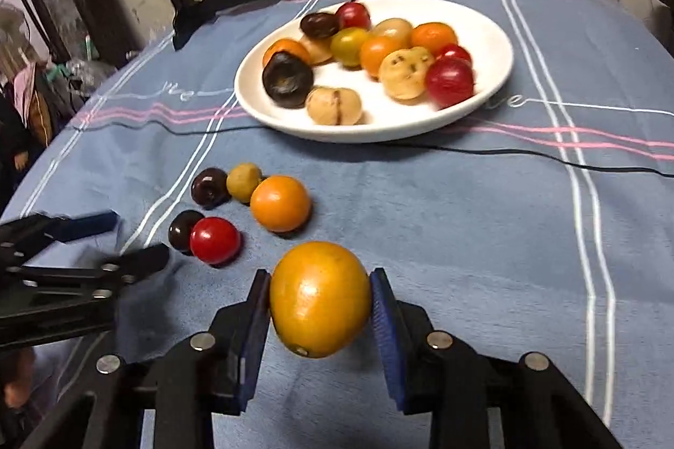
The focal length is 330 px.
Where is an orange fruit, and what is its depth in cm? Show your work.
Pixel: (319, 284)
Endpoints: (269, 299), (370, 299)
Span in the image = 370 - 269 = 101 px
Physical span ≈ 3.4 cm
Depth = focal length × physical span / span in the image = 330 × 3.4 / 101 = 11.1 cm
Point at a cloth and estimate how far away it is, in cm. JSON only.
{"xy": [564, 247], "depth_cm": 14.7}
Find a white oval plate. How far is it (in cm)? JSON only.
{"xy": [481, 38], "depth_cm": 26.3}
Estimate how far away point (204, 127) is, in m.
0.32
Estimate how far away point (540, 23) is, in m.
0.28
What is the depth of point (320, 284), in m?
0.10
